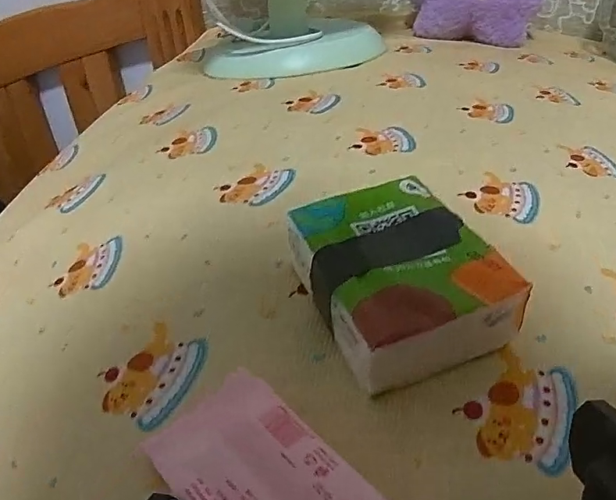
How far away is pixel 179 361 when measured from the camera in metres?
0.152

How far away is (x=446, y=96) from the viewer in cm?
32.0

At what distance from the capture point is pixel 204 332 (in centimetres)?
16.1

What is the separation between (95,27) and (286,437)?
66.5 centimetres

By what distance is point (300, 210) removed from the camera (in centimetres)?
17.1

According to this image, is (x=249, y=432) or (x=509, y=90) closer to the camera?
(x=249, y=432)

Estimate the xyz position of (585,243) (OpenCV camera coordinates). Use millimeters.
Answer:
(114, -7, 178)

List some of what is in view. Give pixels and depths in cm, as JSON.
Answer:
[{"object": "tabletop", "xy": [610, 192], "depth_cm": 21.0}, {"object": "green tissue pack", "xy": [411, 278], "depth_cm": 13.6}]

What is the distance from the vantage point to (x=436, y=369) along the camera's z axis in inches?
5.16

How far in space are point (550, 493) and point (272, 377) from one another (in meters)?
0.087

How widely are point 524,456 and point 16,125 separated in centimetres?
84.9

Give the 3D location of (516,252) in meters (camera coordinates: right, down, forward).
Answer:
(0.081, -0.001, 0.176)

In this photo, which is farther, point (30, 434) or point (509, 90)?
point (509, 90)

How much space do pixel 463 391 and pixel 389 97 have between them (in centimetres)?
24.5

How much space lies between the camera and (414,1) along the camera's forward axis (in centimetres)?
47.6

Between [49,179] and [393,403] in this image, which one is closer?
[393,403]

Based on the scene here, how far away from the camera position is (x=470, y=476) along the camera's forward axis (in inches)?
4.21

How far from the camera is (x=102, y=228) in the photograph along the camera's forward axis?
228 mm
